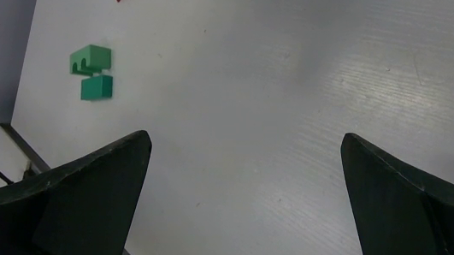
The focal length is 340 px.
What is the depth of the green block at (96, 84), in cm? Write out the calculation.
True size ≈ 3.1 cm
Edges: (96, 76), (96, 99)
Size in the image = 99 - 76 = 23 px
Depth = focal length · true size / size in the image = 340 · 3.1 / 23 = 45.8 cm
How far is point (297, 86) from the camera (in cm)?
28.2
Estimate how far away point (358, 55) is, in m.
0.253
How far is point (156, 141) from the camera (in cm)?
38.9
